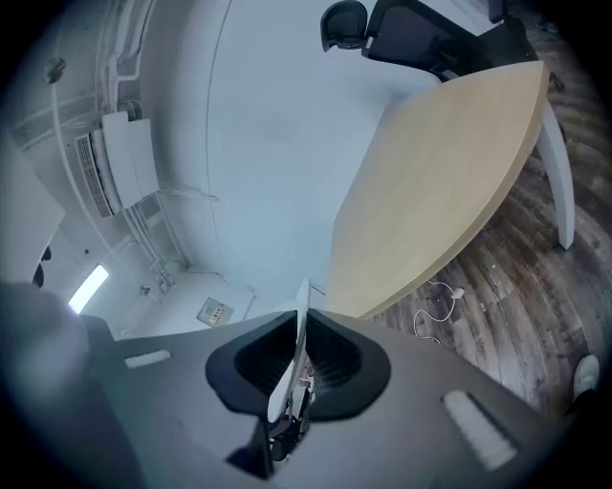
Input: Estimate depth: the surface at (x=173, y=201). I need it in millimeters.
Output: 1540 mm
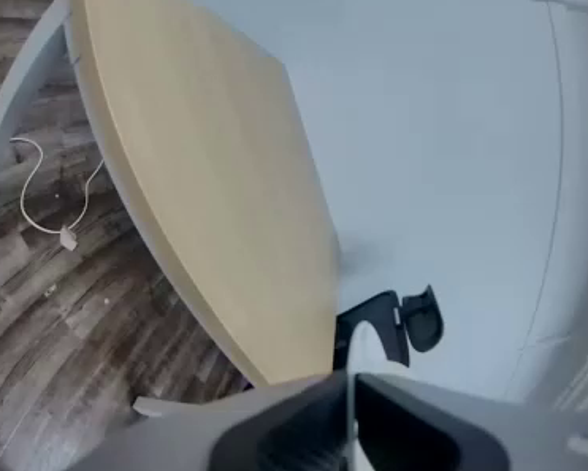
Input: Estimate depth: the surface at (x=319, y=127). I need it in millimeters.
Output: 1073 mm
